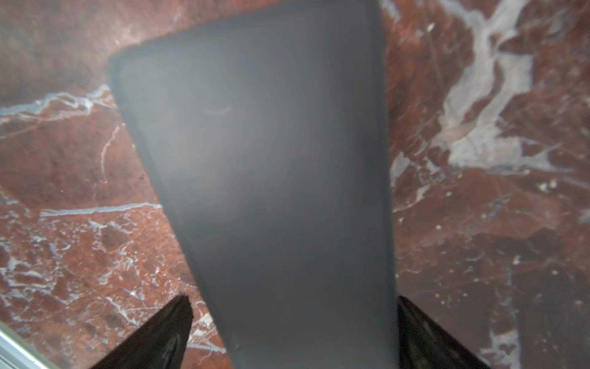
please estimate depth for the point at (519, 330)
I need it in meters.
0.111m
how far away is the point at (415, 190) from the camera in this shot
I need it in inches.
3.4in
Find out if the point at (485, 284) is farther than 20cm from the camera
no
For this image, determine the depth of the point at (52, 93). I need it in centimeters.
7.7cm
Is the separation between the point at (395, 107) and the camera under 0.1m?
yes
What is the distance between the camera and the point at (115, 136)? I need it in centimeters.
8.1cm
